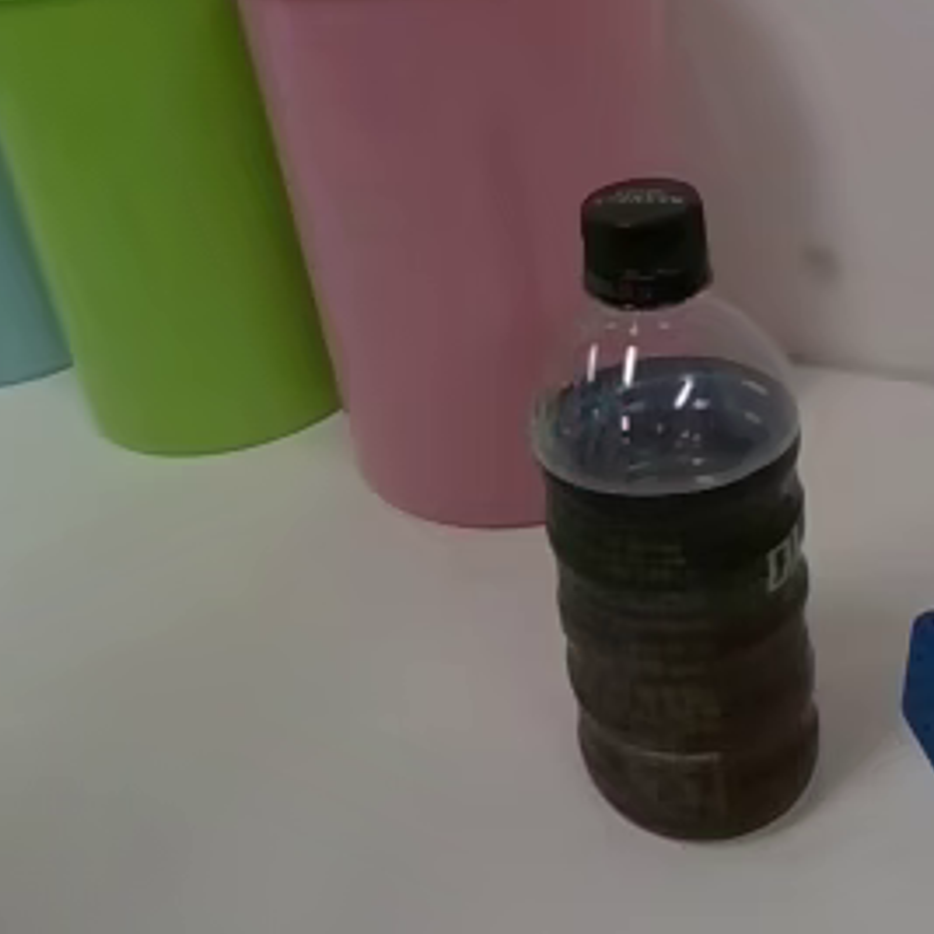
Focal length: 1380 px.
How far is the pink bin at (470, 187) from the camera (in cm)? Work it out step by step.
Physical span: about 14.8 cm
Edges: (305, 251), (683, 147)
Apparent span = sqrt((683 - 305)^2 + (251 - 147)^2) = 392 px
Distance from the camera = focal length * physical span / apparent span = 1380 * 14.8 / 392 = 52.1 cm
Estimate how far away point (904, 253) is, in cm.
56.0
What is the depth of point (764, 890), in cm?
36.4
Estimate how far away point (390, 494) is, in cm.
56.2
